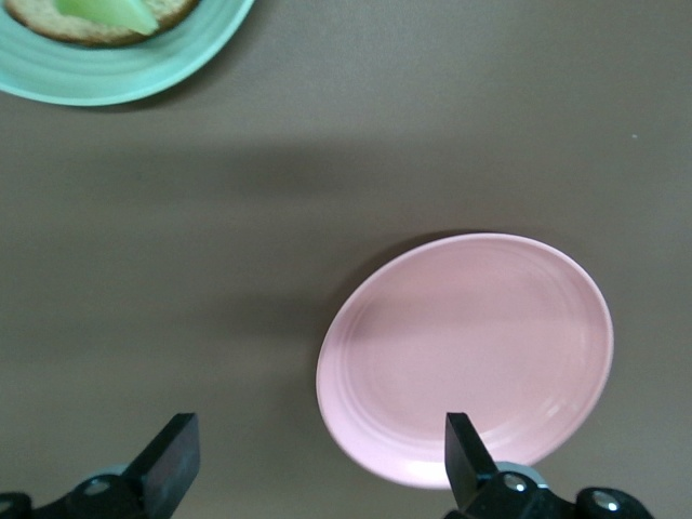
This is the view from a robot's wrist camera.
From the viewpoint of this photo, the spot at <131, 17> is 16.8 centimetres away.
A string stretched from the spot at <131, 17> to the spot at <638, 470> would measure 47.1 centimetres.
The range from the camera to the spot at <561, 355> is 29.2 centimetres.
The distance between the camera and the spot at <240, 438> comes out to 30.8 centimetres.
The depth of the spot at <309, 382> is 29.5 centimetres.
